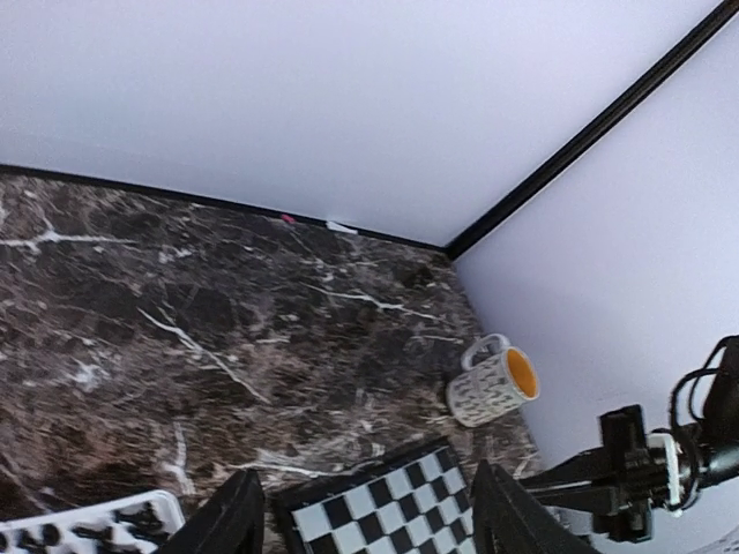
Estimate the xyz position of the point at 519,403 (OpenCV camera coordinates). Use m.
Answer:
(0.226, 0.177, 0.513)

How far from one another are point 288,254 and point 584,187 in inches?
24.03

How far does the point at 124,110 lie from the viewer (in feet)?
1.222

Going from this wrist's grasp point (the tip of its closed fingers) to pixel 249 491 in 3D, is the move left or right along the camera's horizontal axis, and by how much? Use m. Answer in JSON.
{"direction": "left", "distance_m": 0.028}

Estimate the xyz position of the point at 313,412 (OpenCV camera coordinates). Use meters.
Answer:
(-0.053, 0.152, 0.432)

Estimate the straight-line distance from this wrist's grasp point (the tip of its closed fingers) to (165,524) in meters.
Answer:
0.273

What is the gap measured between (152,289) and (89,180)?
0.568ft

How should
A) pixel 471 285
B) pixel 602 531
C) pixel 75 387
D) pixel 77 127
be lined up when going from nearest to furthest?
pixel 602 531 → pixel 75 387 → pixel 77 127 → pixel 471 285

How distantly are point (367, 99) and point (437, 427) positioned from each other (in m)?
0.469

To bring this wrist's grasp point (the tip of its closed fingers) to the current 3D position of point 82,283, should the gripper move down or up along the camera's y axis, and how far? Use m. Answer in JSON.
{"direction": "up", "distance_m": 0.049}

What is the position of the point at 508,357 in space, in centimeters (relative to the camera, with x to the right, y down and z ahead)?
(22.1, 11.7, 55.4)

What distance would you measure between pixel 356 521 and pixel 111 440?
253mm

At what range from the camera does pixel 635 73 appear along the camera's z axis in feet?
1.918

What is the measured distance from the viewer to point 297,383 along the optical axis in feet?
1.448

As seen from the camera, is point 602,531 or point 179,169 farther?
point 179,169

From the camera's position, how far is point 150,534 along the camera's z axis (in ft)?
0.798

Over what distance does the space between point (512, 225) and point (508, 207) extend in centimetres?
4.4

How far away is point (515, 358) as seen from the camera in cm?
56.0

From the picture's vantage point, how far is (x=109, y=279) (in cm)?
36.0

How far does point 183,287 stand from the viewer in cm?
41.7

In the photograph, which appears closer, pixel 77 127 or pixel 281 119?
pixel 77 127

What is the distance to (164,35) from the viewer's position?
0.323 meters

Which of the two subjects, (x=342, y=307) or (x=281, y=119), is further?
(x=342, y=307)

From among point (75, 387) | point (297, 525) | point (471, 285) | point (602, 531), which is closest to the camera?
point (602, 531)

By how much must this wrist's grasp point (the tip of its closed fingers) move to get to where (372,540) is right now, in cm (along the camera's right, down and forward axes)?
(1.1, 22.1, 26.2)

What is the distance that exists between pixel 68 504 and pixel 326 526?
24.0 cm

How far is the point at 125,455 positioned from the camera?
0.913 ft
